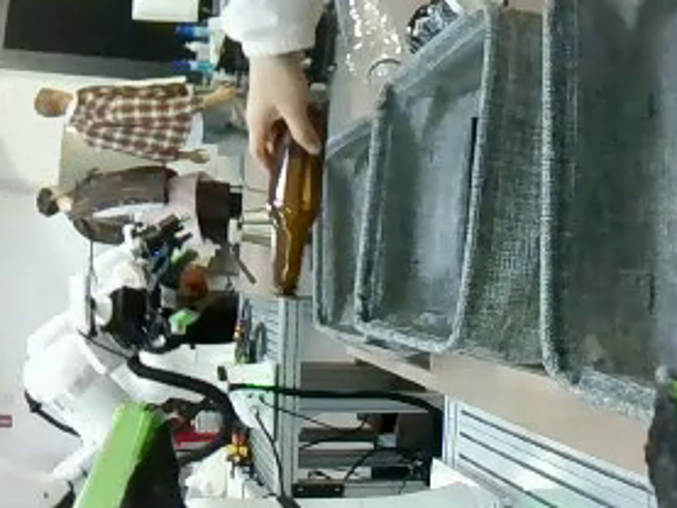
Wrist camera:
[request] Distance of point (519, 179) from the lens? [meters] A rough figure will do.
[reply] It's 0.5 m away.
[request] distance camera point (140, 108)
[meters] A rough figure will do.
[reply] Its depth is about 5.2 m.
[request] Of point (167, 130) and point (582, 233), which sits deeper in the scene?
[reply] Point (167, 130) is further.
[request] How far does the camera sit from point (597, 37)? [meters] A rough figure will do.
[reply] Depth: 0.5 m.
[request] Checking: how far is point (316, 453) from my camera right now? [meters] A rough figure will do.
[reply] The camera is 2.6 m from point (316, 453).
[request] What's the z-distance of point (76, 118) from the camera? [meters] A rough figure will do.
[reply] Maybe 5.2 m.
